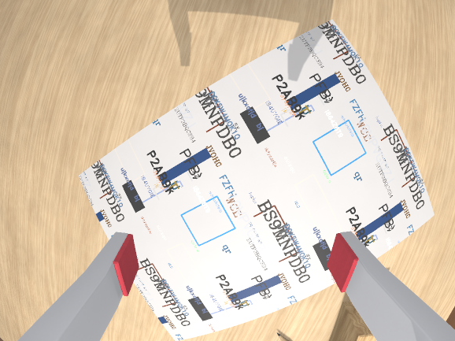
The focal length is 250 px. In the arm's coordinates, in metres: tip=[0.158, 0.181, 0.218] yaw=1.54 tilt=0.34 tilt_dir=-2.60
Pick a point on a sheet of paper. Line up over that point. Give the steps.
Sheet of paper: pixel (260, 185)
Going straight down, the gripper lands at: (253, 196)
Gap right in the image: about 0.006 m
Gap up in the image: about 0.009 m
Image right, in the arm's axes = (cos(yaw), sin(yaw)) = (cos(1.54), sin(1.54)) = (0.031, 1.000)
Image up, in the arm's axes = (-sin(yaw), cos(yaw)) = (-1.000, 0.031)
Move = gap right * image right + gap up * image up = 0.006 * (0.031, 1.000) + 0.009 * (-1.000, 0.031) = (-0.009, 0.006) m
New position = tip + move = (0.158, 0.181) + (-0.009, 0.006) = (0.149, 0.187) m
Length of the move = sqrt((-0.009)^2 + 0.006^2) = 0.011 m
Already lined up (within 0.02 m)? 0.011 < 0.02, so yes
